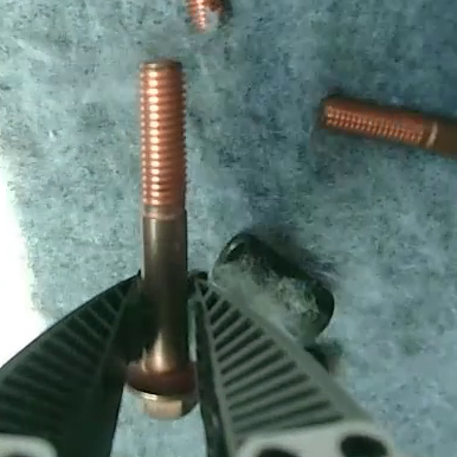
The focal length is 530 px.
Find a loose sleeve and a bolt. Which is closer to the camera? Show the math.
Loose sleeve: at (274, 285), depth ≈ 15.9 cm
Bolt: at (162, 199), depth ≈ 11.6 cm
Compare the depths: 11.6 < 15.9
Answer: bolt
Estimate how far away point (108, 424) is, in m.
0.099
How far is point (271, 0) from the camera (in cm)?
13.9
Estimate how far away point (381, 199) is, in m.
0.161
